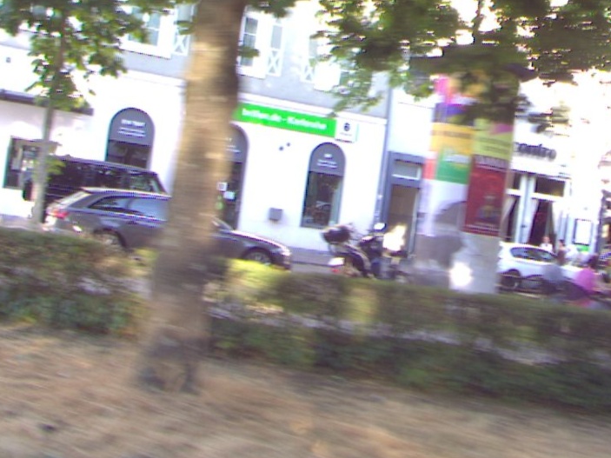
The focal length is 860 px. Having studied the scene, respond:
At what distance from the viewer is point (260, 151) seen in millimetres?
27654

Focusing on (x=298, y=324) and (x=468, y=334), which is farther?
(x=298, y=324)

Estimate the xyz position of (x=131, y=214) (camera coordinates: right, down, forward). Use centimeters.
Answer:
(-323, -28, 1676)

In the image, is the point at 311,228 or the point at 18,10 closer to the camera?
the point at 18,10

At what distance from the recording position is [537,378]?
657 cm

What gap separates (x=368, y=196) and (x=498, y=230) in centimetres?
1609

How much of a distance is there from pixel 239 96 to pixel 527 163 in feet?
87.9

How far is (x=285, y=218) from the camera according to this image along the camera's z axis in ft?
92.0

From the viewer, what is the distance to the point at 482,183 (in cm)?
1258

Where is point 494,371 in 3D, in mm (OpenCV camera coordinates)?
(1504, 1081, 6644)

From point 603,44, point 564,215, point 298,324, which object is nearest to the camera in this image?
point 298,324

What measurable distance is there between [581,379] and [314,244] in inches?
865

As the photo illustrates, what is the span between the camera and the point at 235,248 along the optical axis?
679 inches

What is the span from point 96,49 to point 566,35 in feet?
32.2

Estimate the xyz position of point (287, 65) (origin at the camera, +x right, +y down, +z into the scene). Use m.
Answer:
(-0.50, -5.03, 27.71)

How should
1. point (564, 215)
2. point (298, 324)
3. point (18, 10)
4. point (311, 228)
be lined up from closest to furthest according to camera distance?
1. point (298, 324)
2. point (18, 10)
3. point (311, 228)
4. point (564, 215)

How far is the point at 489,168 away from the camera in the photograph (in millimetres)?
12616

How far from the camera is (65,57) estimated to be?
14.7m

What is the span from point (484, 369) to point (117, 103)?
69.2 ft

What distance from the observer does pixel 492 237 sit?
41.7 feet

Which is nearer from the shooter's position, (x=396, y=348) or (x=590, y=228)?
(x=396, y=348)

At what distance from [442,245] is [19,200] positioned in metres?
16.2

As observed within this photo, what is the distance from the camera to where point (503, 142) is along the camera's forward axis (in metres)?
12.7
